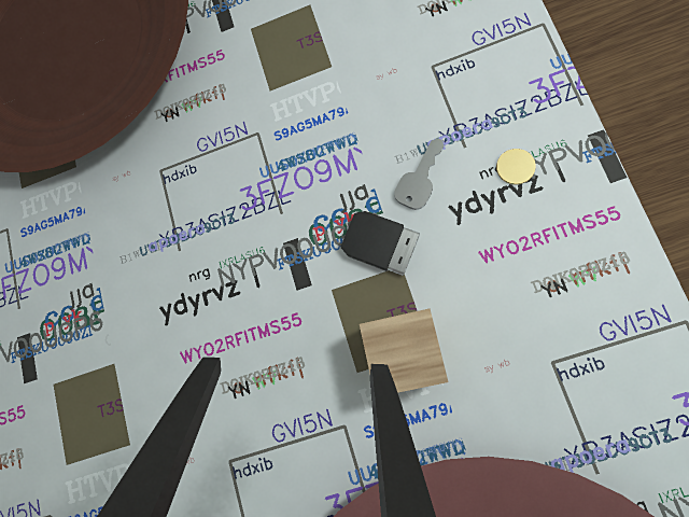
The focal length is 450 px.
Operator: do i go right to grab the plate near (79, 73)? (Y/N)
Robot: N
Operator: Next target the key: what gripper-frame move gets the fingertips there? In centimeters, please. Use a full sentence.
Robot: The hand-frame displacement from the fingertips to the key is 6.3 cm right, 1.8 cm up and 16.5 cm forward.
Operator: left/right + up/down from the gripper's centerline to the coin
In centimeters, please. Use a full sentence.
Robot: Lining up the fingers on the coin means moving them 12.1 cm right and 2.7 cm up.
Operator: How far is the block beyond where the jaws currently end, along the gripper axis? In centimeters, please. Use a full sentence.
Robot: The approach-axis offset between the TCP and the block is 8.1 cm.
Operator: need to line the fingers up with the plug, which way, left or right? Use a full sentence.
Robot: Measured against the claw, the plug lies right.
Operator: Which way in the onboard image, up or down, gets the tool pointing at the spot at pixel (573, 78)? Use a full sentence.
Robot: In this camera frame, the fingers aim at the spot at pixel (573, 78) once they move up.
Operator: What distance separates the coin from the camera? In centimeters, please. Use a full sentence.
Robot: The camera's distance to the coin comes out to 27.3 cm.
Operator: lateral offset of the block from the gripper fingers? In centimeters, please. Use a full sentence.
Robot: Laterally, the block lies away from the gripper tips by 4.7 cm right.
